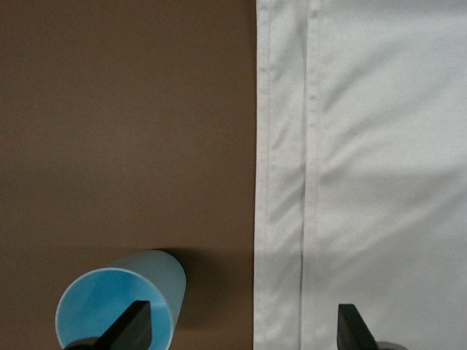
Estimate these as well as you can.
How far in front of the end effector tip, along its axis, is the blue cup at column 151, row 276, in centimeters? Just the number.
5.2
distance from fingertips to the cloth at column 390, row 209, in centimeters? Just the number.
17.5
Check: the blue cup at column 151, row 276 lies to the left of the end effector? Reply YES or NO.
YES
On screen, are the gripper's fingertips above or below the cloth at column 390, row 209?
below
